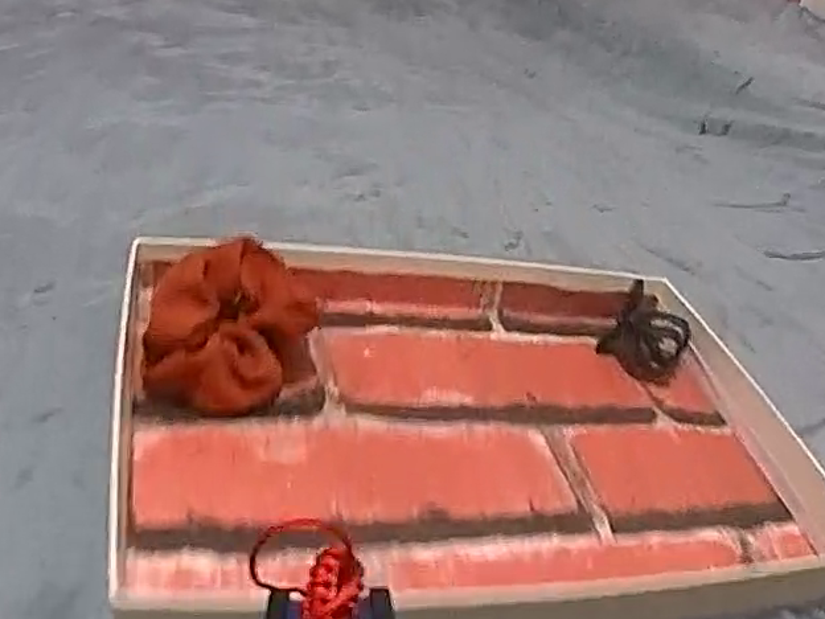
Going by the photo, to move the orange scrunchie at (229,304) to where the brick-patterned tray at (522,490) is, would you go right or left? right
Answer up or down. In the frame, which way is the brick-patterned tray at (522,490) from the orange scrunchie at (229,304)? down
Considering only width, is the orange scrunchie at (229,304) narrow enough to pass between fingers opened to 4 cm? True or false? false
